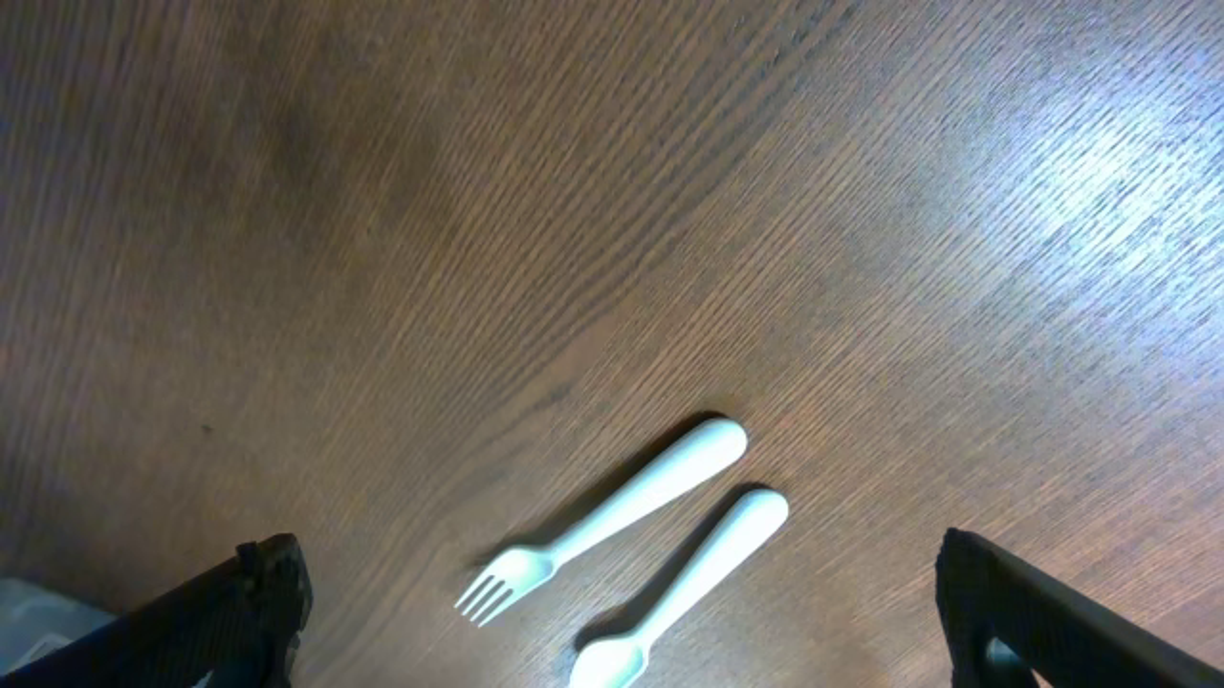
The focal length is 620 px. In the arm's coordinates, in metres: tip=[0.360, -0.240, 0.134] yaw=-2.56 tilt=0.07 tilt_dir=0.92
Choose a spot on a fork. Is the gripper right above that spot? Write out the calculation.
Fork: pixel (708, 450)
Where the gripper would land: (633, 267)
Gap right in the picture: about 0.031 m
Gap up in the picture: about -0.073 m
Picture right, in the arm's axes = (cos(yaw), sin(yaw)) = (cos(-2.56), sin(-2.56)) = (-0.836, -0.549)
Picture up, in the arm's axes = (-sin(yaw), cos(yaw)) = (0.549, -0.836)
Move = gap right * picture right + gap up * picture up = 0.031 * (-0.836, -0.549) + (-0.073) * (0.549, -0.836) = (-0.066, 0.044) m
New position = tip + move = (0.360, -0.240) + (-0.066, 0.044) = (0.294, -0.196) m
Length of the move = sqrt((-0.066)^2 + 0.044^2) = 0.079 m
Lined up (within 0.02 m)? 0.079 >= 0.02, so no
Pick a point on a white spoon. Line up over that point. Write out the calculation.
White spoon: pixel (618, 660)
Where the gripper would land: (633, 267)
Gap right in the picture: about -0.003 m
Gap up in the picture: about -0.204 m
Picture right, in the arm's axes = (cos(yaw), sin(yaw)) = (cos(-2.56), sin(-2.56)) = (-0.836, -0.549)
Picture up, in the arm's axes = (-sin(yaw), cos(yaw)) = (0.549, -0.836)
Move = gap right * picture right + gap up * picture up = -0.003 * (-0.836, -0.549) + (-0.204) * (0.549, -0.836) = (-0.109, 0.172) m
New position = tip + move = (0.360, -0.240) + (-0.109, 0.172) = (0.251, -0.068) m
Length of the move = sqrt((-0.109)^2 + 0.172^2) = 0.204 m
Lined up to begin with (within 0.02 m)? 0.204 >= 0.02, so no
